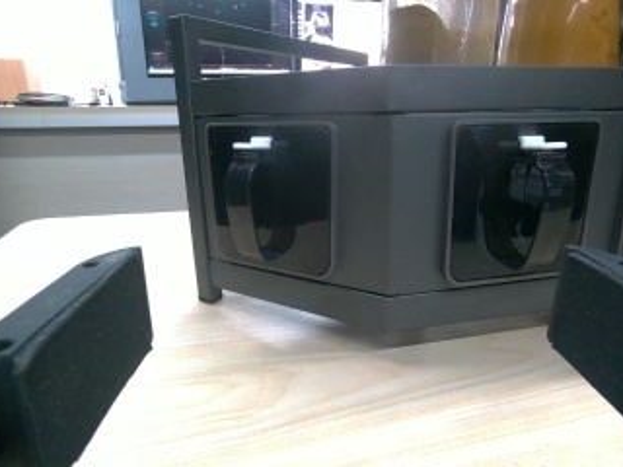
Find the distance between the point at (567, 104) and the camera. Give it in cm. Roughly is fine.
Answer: Maybe 18 cm.
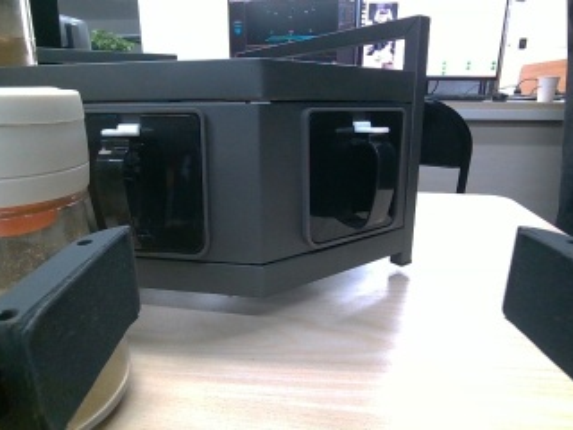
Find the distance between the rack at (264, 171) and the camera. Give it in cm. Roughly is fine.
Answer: Maybe 20 cm.
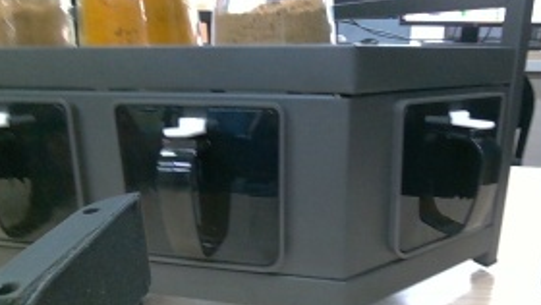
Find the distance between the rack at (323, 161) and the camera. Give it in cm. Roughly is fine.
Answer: Maybe 19 cm.
